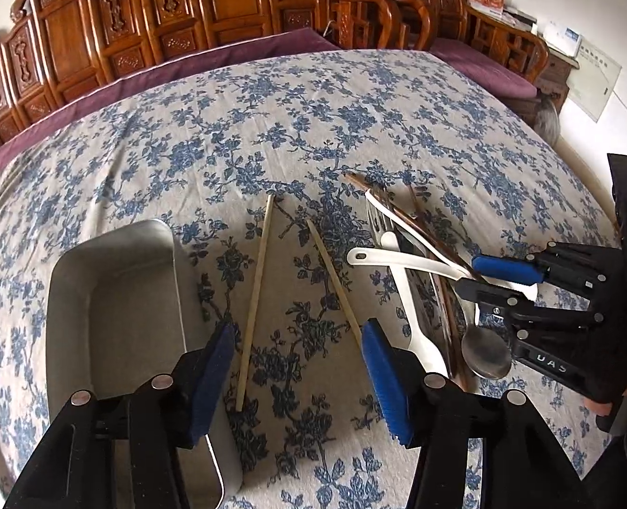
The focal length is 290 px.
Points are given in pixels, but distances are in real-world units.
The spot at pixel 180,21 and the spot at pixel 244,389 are 122.8 centimetres apart.
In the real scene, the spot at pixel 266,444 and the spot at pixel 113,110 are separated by 59.8 centimetres, point to point.
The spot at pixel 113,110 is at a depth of 41.6 centimetres.
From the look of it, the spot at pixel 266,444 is 16.5 centimetres from the camera.
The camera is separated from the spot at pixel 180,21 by 75.9 centimetres.
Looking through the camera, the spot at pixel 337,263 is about 24.3 centimetres away.
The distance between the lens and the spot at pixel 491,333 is 20.1 centimetres.
